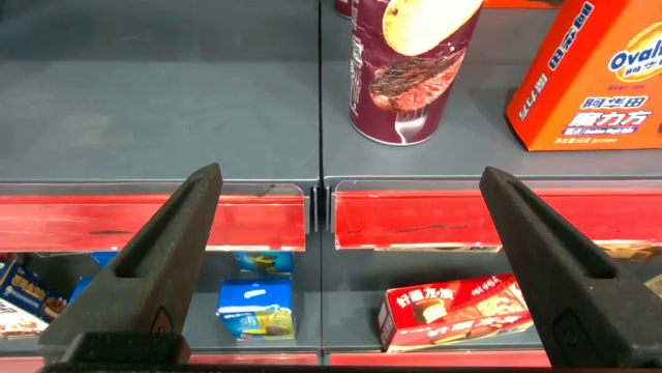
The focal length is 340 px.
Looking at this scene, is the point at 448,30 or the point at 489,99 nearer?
the point at 448,30

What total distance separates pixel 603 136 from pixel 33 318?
0.696 metres

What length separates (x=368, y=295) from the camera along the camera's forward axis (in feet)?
1.912

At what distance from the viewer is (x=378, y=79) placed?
0.660ft

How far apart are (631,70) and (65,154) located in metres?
0.351

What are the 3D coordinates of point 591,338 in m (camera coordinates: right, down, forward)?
(0.055, 0.032, 0.071)

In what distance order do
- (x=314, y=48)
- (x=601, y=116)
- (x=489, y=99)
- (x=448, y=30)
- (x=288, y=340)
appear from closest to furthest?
(x=448, y=30)
(x=601, y=116)
(x=489, y=99)
(x=314, y=48)
(x=288, y=340)

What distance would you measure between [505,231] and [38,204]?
0.259m

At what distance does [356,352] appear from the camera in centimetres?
52.7

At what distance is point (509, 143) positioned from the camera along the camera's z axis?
0.237 meters

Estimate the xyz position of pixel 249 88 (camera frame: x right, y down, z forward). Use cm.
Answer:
(-6.4, -8.0, 27.3)

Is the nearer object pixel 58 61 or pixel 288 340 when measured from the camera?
pixel 58 61

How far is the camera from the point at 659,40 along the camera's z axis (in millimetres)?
171

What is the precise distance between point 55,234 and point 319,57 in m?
0.239

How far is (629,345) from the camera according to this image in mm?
62

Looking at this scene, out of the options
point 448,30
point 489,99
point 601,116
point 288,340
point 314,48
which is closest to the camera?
point 448,30

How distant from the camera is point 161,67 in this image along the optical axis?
0.949 ft

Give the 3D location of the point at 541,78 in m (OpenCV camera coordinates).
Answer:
(0.133, -0.068, 0.209)

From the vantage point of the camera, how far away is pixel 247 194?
0.214 m

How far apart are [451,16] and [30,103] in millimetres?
310

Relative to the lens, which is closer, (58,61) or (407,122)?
(407,122)

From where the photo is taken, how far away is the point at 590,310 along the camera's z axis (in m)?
0.071

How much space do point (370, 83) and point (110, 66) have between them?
23.5cm
